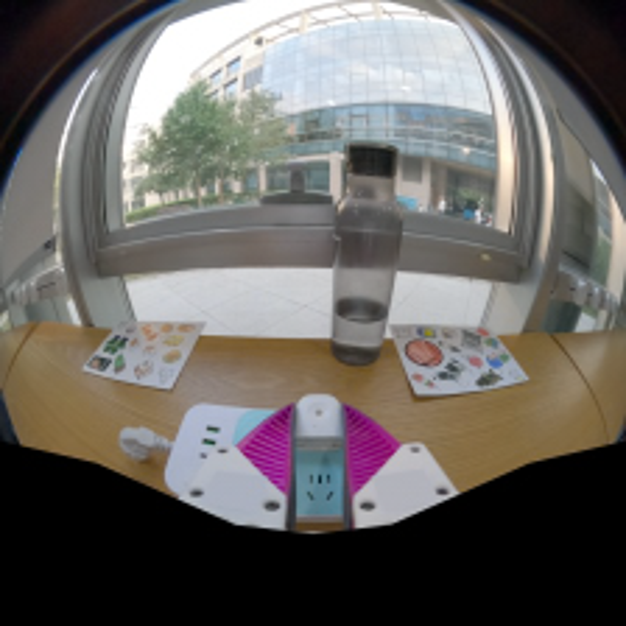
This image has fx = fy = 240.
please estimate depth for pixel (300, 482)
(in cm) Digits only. 14.7
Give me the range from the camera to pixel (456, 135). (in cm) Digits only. 30.0
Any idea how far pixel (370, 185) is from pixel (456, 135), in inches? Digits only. 12.3
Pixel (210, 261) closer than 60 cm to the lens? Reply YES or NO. YES
